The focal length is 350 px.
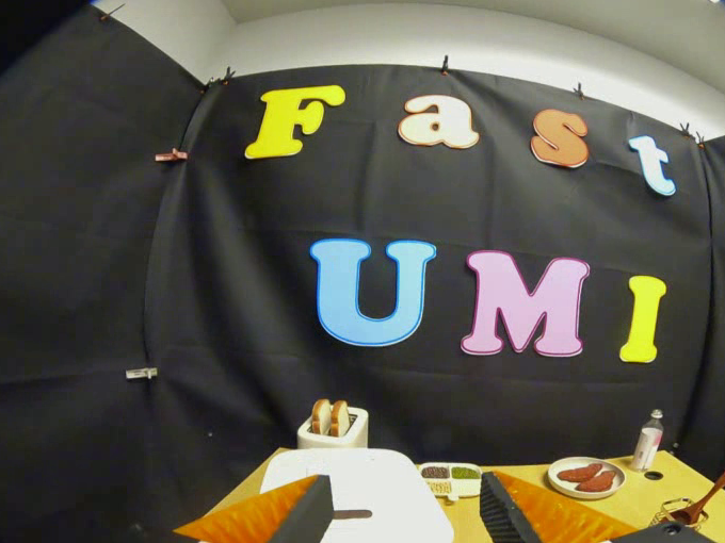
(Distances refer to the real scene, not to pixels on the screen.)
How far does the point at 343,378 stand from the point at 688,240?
1.195 m

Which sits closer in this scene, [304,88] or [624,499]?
[624,499]

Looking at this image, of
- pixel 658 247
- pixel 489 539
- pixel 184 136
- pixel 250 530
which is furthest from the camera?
pixel 184 136

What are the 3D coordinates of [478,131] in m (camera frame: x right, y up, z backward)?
(0.333, 0.502, -0.924)

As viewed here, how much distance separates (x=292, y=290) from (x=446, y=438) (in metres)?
0.617

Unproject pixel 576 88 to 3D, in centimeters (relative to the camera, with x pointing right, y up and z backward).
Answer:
(72.8, 81.1, -89.3)

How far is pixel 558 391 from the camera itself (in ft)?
2.435

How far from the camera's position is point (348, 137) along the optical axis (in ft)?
3.214

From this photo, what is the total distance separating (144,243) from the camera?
0.877 m

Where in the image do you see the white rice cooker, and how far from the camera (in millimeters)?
(368,539), 246 millimeters

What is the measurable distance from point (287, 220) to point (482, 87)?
2.685 feet

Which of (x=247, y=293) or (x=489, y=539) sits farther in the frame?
(x=247, y=293)

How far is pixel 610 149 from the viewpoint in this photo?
2.684 ft

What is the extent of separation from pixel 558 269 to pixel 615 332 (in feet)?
0.878

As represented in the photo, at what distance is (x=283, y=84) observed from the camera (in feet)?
3.530

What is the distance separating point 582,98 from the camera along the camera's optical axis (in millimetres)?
879

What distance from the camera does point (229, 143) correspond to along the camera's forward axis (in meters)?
1.026

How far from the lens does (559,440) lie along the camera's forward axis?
708 millimetres

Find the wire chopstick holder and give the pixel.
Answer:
[677,515]
